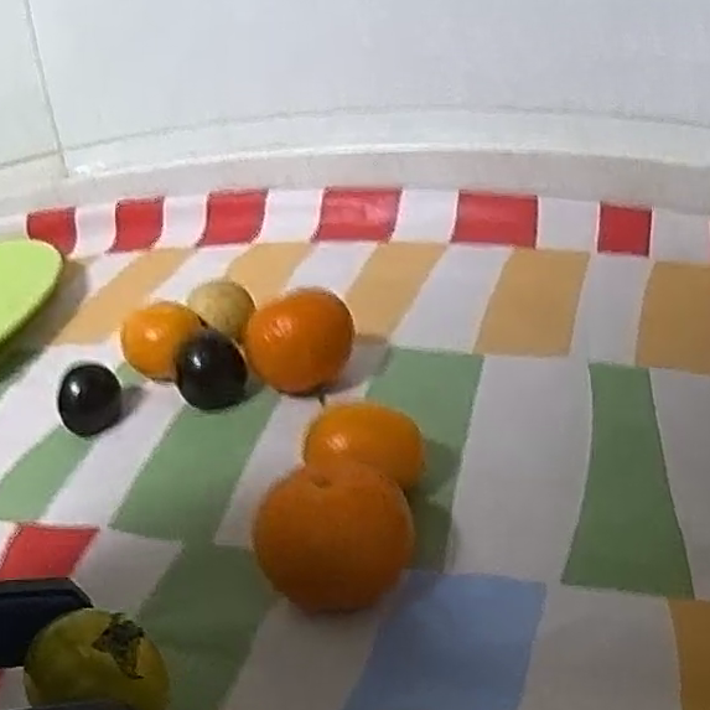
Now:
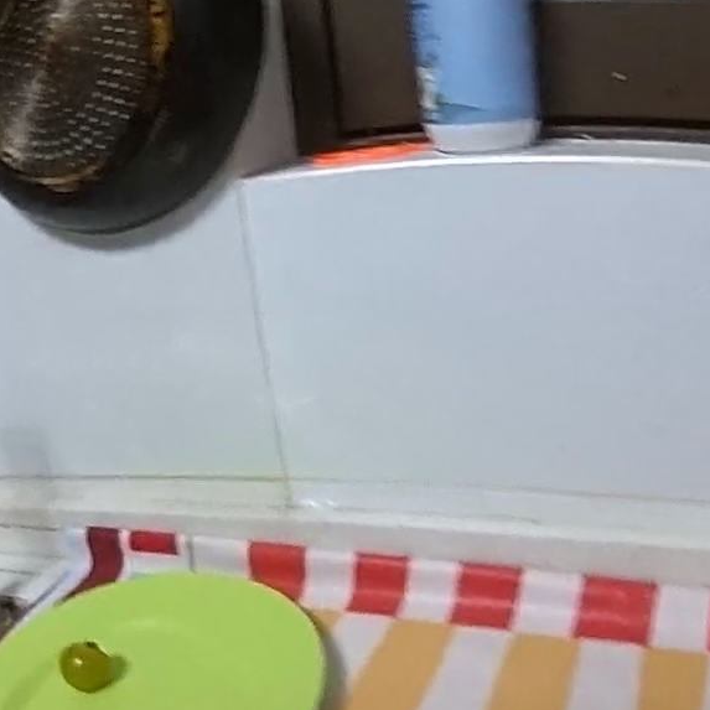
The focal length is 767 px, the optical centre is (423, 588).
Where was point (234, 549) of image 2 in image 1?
[16, 223]
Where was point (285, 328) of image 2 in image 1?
[49, 11]
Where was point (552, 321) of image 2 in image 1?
out of view
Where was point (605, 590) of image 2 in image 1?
[345, 199]
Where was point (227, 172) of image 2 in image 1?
out of view
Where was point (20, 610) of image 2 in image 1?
out of view
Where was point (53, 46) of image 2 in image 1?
out of view
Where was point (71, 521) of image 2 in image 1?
out of view
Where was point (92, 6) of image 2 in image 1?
out of view
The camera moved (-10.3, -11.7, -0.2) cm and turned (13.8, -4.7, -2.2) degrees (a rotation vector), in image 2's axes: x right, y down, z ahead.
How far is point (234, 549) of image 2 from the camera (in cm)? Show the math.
Same point in image 1: (16, 223)
Lens distortion: too large to triangulate
Estimated depth ~ 47.5 cm
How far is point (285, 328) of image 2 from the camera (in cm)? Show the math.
Same point in image 1: (49, 11)
Lens distortion: too large to triangulate
Estimated depth ~ 40.6 cm
